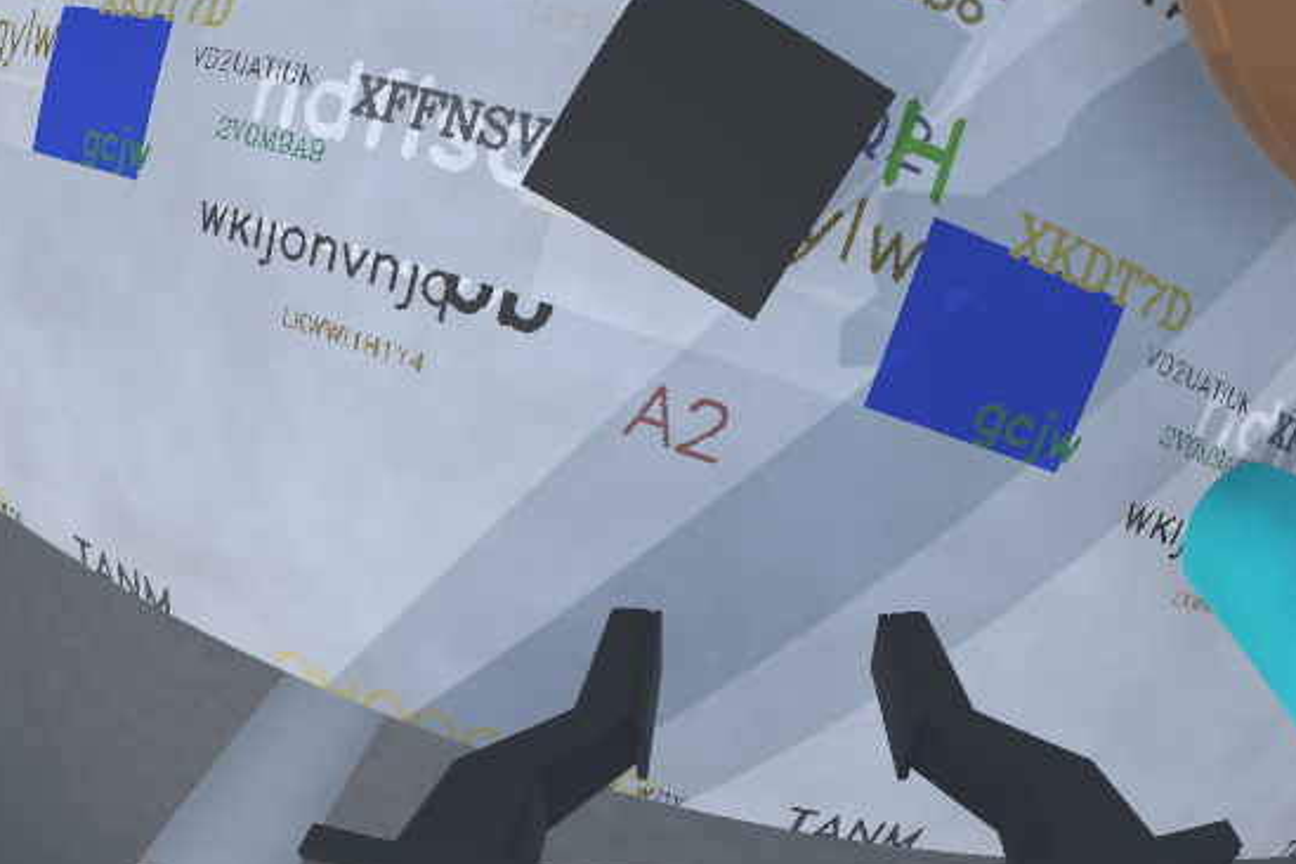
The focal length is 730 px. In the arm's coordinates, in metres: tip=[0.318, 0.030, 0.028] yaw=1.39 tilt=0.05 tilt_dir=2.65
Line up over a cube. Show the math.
Cube: at (707, 135)
Spot straight below the gripper: (750, 475)
Offset right in the picture ~ -0.013 m
Offset up in the picture ~ 0.094 m
Picture right, in the arm's axes = (cos(yaw), sin(yaw)) = (cos(1.39), sin(1.39)) = (0.180, 0.984)
Picture up, in the arm's axes = (-sin(yaw), cos(yaw)) = (-0.984, 0.180)
Move = offset right * picture right + offset up * picture up = -0.013 * (0.180, 0.984) + 0.094 * (-0.984, 0.180) = (-0.095, 0.004) m
Target = tip + move = (0.318, 0.030) + (-0.095, 0.004) = (0.223, 0.034) m
Distance to move = sqrt((-0.095)**2 + 0.004**2) = 0.095 m
Lined up before the move (within 0.02 m)? 0.095 >= 0.02, so no
